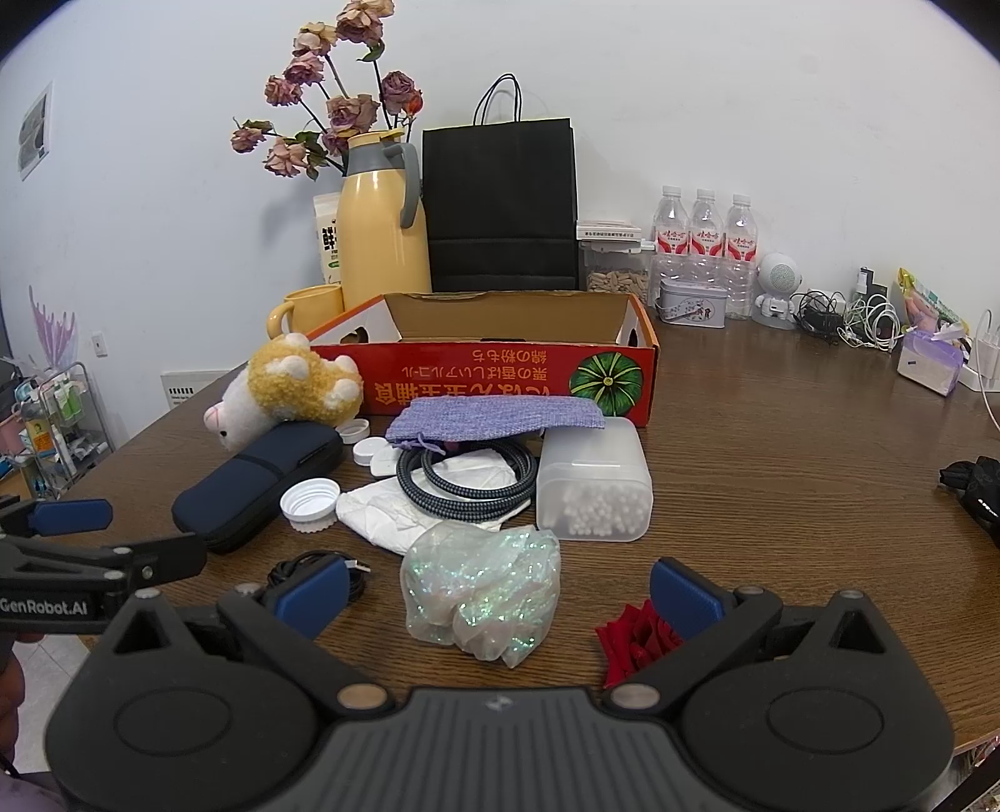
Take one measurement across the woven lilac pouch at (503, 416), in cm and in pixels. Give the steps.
True span ≈ 14.1 cm
Endpoints: (393, 421), (602, 413)
Apparent span = √((602 − 393)² + (421 − 413)²) = 209 px
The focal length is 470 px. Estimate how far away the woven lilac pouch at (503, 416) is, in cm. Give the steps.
Distance from the camera = focal length × true span / apparent span = 470 × 14.1 / 209 = 31.7 cm
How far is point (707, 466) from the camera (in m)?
0.323
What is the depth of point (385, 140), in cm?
54.3
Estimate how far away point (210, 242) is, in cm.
90.8
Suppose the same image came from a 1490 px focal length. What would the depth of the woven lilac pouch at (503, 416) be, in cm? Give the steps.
Distance from the camera = focal length × true span / apparent span = 1490 × 14.1 / 209 = 100.5 cm
